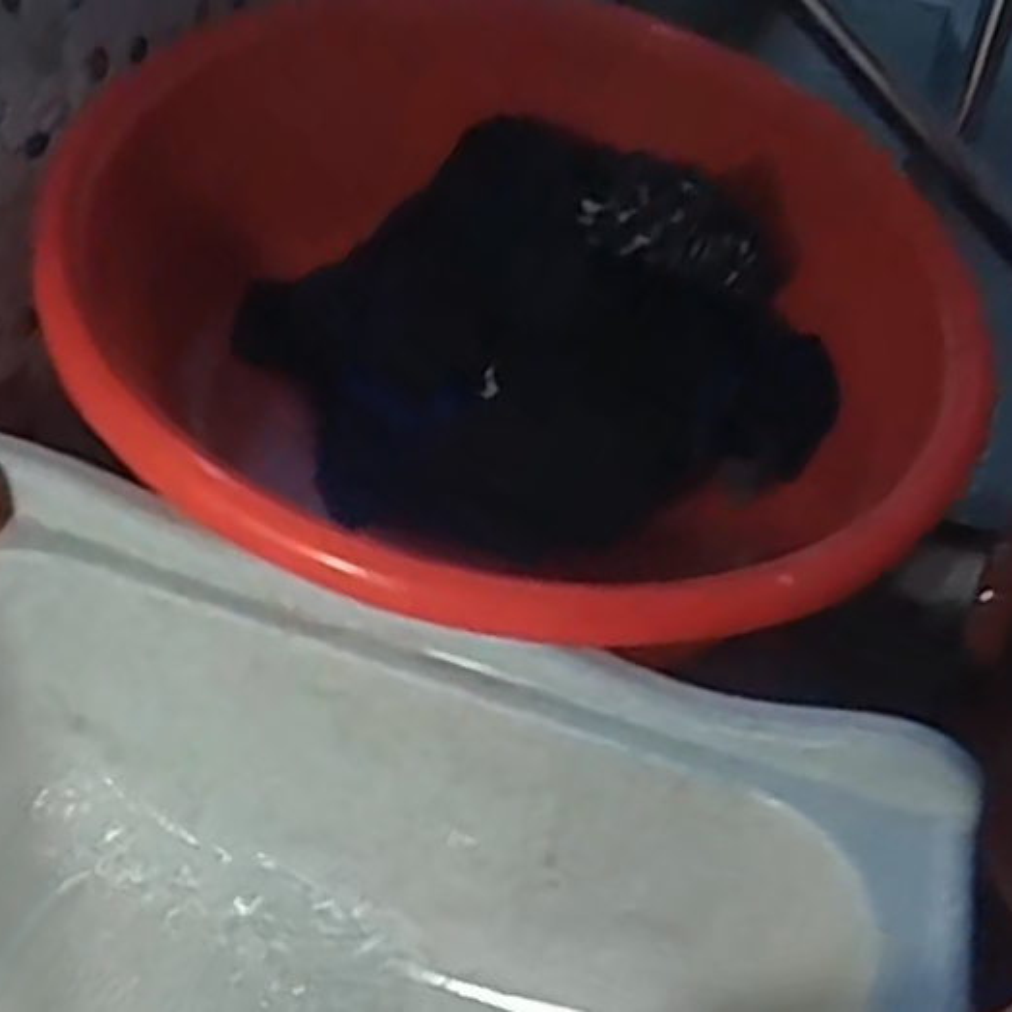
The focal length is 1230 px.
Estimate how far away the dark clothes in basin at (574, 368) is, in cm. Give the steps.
Edges: (323, 507), (775, 237)
Actual size ≈ 35.2 cm
Apparent size = √((775 − 323)² + (507 − 237)²) = 527 px
Distance = focal length × actual size / apparent size = 1230 × 35.2 / 527 = 82.2 cm
